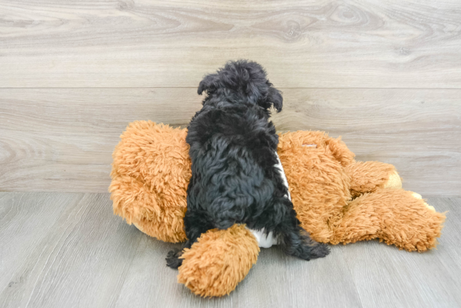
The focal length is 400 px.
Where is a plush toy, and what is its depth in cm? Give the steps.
Position in the image: (311, 189)
Opposite edges: (111, 193), (443, 215)
Span in pixels = √((443 - 111)² + (215 - 193)²) = 333 px
Real span ≈ 58.0 cm
Distance = focal length · real span / span in pixels = 400 · 58.0 / 333 = 69.7 cm
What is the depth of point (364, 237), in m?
0.721
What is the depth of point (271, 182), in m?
0.640
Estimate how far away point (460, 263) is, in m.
0.693
